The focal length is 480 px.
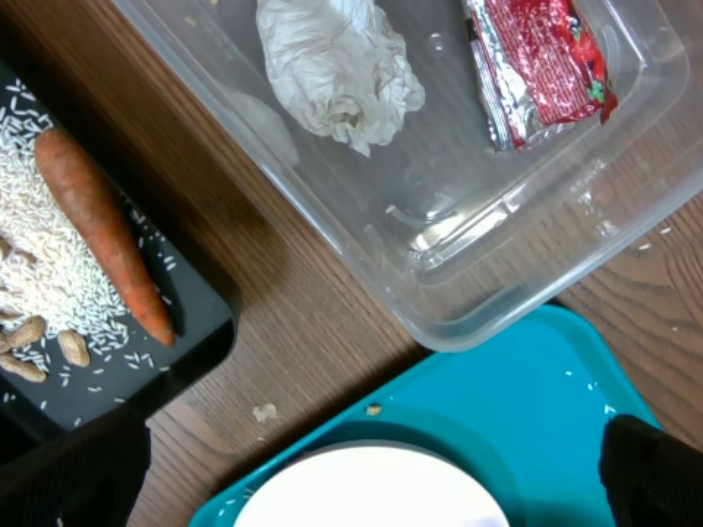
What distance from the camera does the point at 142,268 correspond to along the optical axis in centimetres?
26.7

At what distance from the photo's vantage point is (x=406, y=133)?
253 mm

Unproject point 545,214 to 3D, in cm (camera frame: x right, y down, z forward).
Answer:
(11.0, -2.8, 26.3)

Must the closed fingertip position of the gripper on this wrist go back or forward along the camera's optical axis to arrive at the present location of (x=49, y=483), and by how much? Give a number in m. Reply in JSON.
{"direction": "back", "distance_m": 0.025}

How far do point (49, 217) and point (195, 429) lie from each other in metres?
0.153

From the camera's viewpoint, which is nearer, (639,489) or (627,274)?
(639,489)

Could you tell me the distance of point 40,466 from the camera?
70 millimetres

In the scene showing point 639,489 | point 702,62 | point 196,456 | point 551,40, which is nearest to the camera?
point 639,489

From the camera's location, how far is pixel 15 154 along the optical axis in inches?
10.27

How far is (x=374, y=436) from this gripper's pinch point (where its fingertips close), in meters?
0.223

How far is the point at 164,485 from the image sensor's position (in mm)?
322

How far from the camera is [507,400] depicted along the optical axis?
0.295 meters

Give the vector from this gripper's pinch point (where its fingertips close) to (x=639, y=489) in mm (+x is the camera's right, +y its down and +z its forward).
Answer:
(46, 6, -15)

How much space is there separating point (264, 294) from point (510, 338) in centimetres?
15.0

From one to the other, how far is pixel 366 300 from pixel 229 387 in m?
0.103

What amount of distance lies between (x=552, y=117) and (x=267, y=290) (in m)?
0.180

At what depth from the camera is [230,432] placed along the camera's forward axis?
0.310 meters

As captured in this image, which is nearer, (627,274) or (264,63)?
(264,63)

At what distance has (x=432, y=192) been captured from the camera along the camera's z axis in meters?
0.261

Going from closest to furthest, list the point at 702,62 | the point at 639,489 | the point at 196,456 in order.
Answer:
the point at 639,489 < the point at 702,62 < the point at 196,456

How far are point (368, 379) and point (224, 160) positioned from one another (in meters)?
0.156

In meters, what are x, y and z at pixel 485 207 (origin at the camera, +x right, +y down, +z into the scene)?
(0.075, -0.031, 0.263)

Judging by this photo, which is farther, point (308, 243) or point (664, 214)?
point (308, 243)

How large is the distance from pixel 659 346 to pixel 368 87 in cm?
23.9

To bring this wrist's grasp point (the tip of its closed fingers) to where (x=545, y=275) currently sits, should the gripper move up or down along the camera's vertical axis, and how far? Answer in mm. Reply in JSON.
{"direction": "up", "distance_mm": 29}

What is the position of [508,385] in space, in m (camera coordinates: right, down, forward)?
(0.099, 0.077, 0.292)

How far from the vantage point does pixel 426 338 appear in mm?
174
